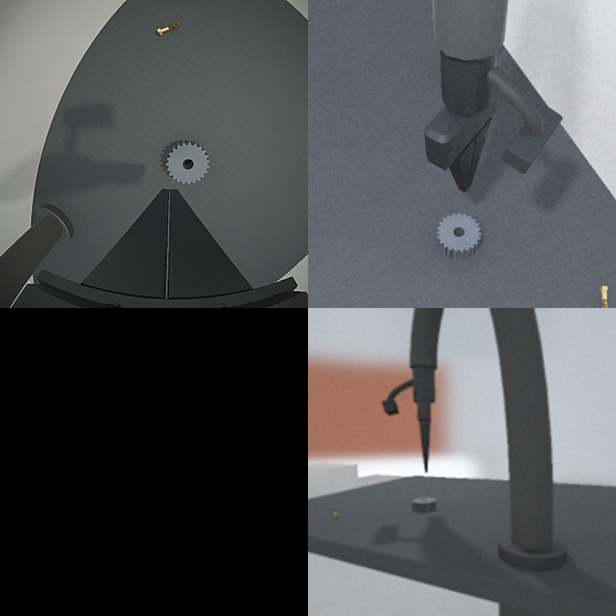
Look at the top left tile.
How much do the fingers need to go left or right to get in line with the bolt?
0.4 centimetres to the left.
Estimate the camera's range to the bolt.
16.7 centimetres.
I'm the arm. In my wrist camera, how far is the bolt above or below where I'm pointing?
18.6 centimetres up.
